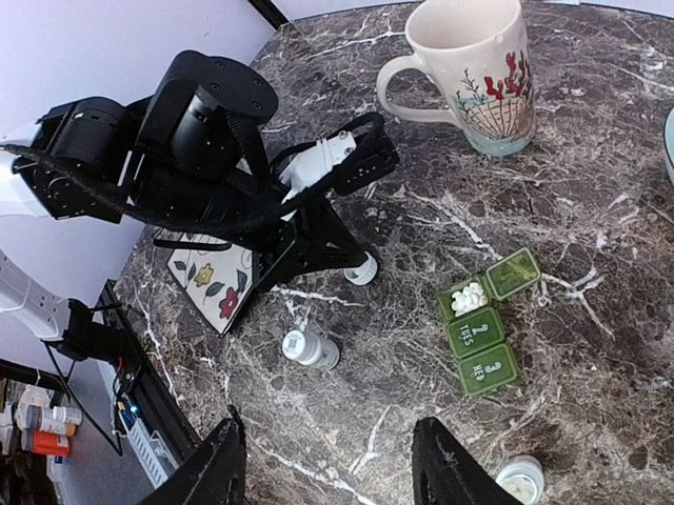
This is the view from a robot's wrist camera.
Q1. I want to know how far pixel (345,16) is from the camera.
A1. Approx. 57.5cm.

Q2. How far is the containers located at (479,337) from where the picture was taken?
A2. Approx. 24.0cm.

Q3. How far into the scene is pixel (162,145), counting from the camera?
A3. Approx. 19.9cm.

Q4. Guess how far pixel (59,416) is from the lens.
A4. Approx. 53.4cm.

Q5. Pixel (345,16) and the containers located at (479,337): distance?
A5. Approx. 60.9cm.

